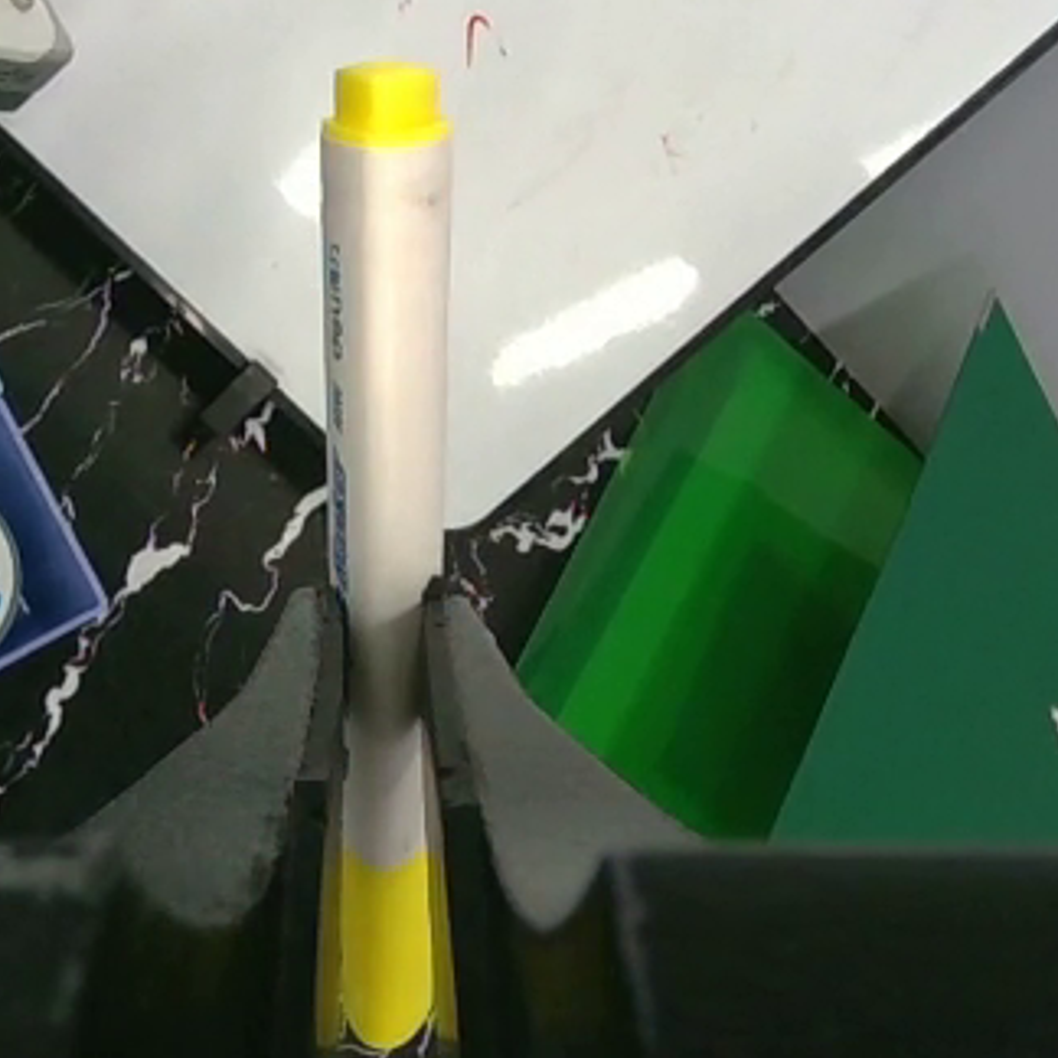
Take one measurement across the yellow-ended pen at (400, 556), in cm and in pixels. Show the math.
Physical size ≈ 1.2 cm
Edges: (331, 556), (442, 556)
Size in pixels = 442 - 331 = 111 px
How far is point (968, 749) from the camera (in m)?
0.51
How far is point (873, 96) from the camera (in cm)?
44.6
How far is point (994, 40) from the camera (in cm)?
43.7
